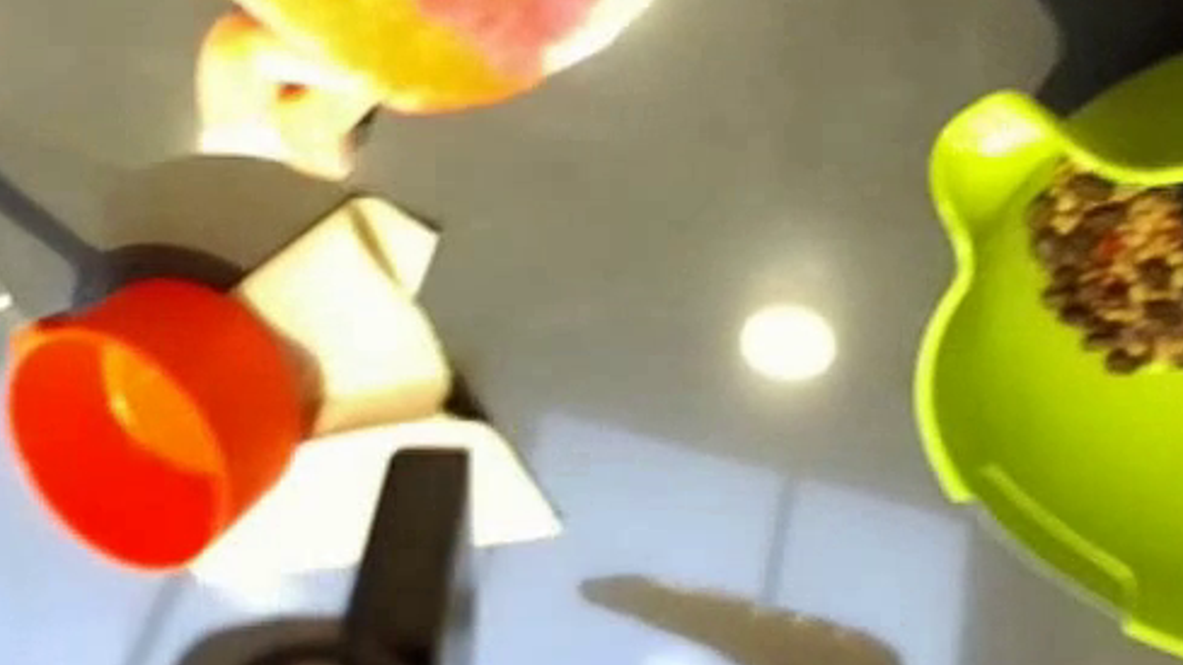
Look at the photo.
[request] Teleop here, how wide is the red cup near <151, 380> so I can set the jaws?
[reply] Something like 9.4 centimetres.
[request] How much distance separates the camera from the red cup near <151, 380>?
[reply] Maybe 57.3 centimetres.
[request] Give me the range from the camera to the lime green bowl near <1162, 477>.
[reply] Close to 49.1 centimetres.
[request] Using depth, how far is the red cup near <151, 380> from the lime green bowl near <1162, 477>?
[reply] ~31.4 centimetres
